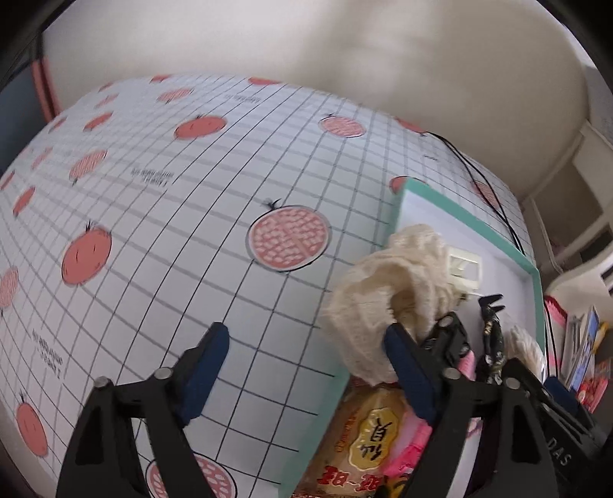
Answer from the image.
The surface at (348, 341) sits 12 centimetres from the camera.
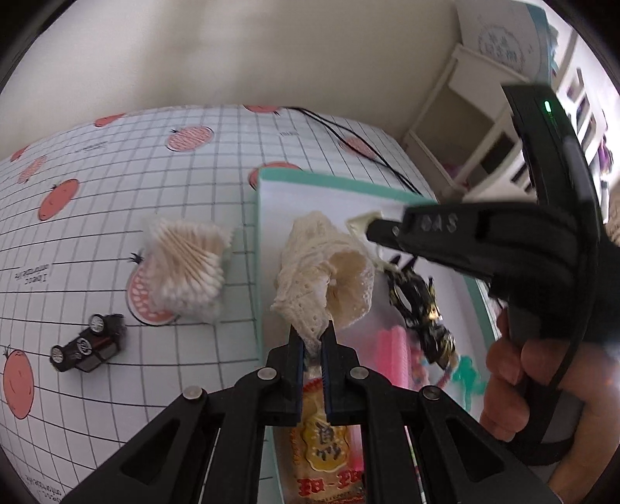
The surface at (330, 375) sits 8 centimetres from the camera.
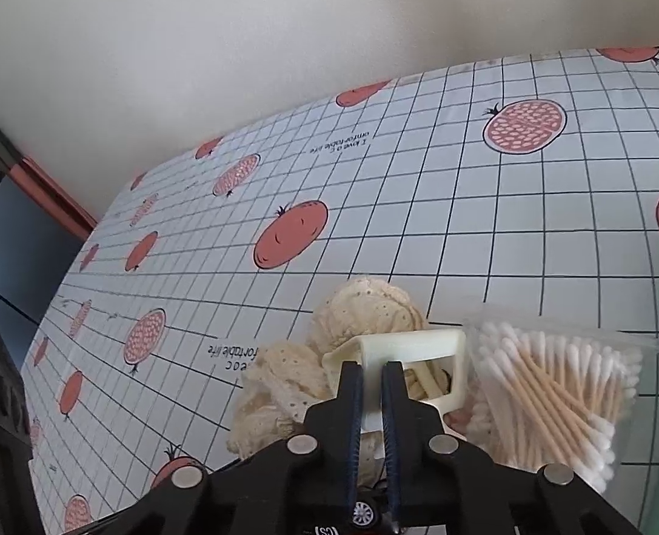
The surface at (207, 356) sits 27 centimetres from the camera.
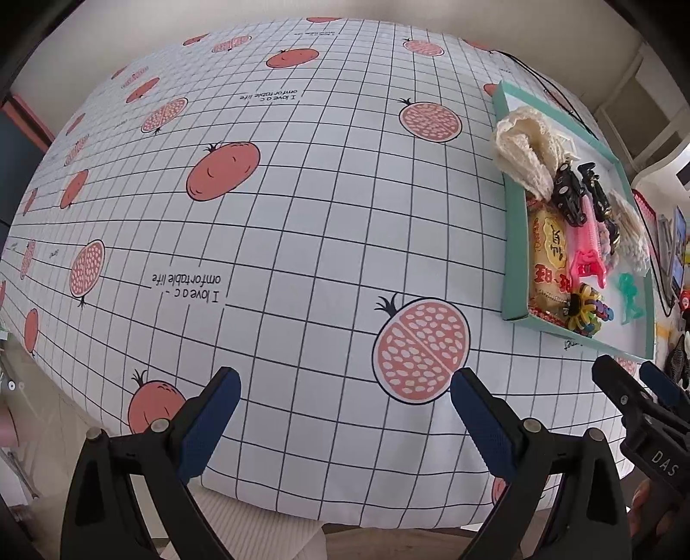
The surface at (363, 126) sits 21 centimetres from the camera.
